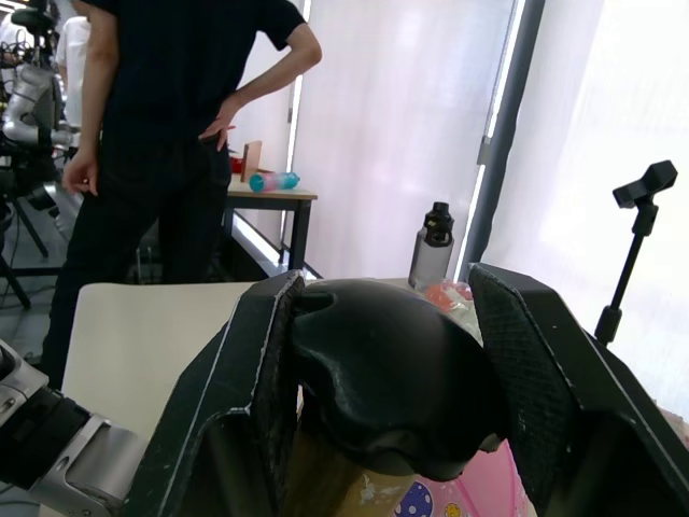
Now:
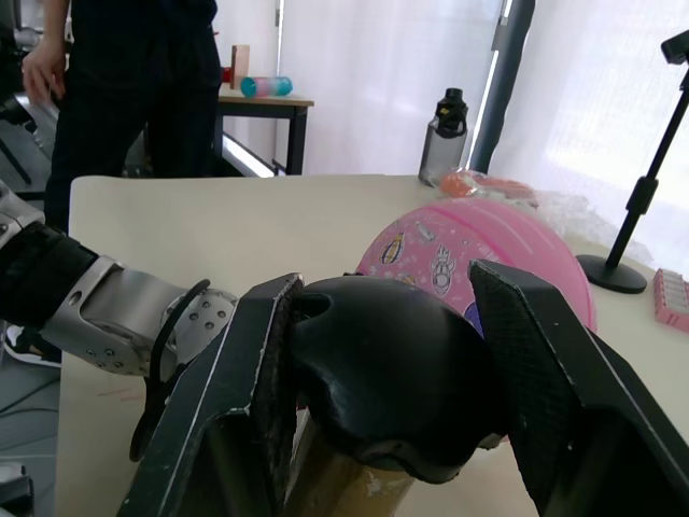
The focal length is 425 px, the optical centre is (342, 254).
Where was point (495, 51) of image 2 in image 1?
[481, 165]
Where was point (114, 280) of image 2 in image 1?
[101, 439]
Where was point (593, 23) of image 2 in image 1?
[566, 149]
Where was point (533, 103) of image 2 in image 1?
[517, 214]
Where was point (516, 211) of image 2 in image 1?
hidden
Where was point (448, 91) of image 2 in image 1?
[435, 204]
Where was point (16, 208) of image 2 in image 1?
[21, 376]
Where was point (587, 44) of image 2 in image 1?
[561, 167]
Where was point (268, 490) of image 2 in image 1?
on the gripper
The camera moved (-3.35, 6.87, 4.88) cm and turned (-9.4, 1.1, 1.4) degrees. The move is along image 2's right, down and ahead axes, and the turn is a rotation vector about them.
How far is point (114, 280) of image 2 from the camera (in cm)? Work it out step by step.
Same point in image 1: (101, 439)
Lens distortion: small
Without the rotation = (101, 439) rotated by (9.4, -1.1, -1.4) degrees = (108, 368)
Shift in y = 368 − 280 = 88 px
Pixels from centre = 368 − 254 = 114 px
Depth = (focal length × move down − pixels from centre × move ahead) / shift = (425 × 6.87 − 114 × 4.88) / 88 = (2919.75 − 556.32) / 88 = 2363.43 / 88 = 26.9 cm
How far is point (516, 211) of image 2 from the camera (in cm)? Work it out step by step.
Same point in image 1: hidden, so can't triangulate
Estimated depth ≈ 27.9 cm
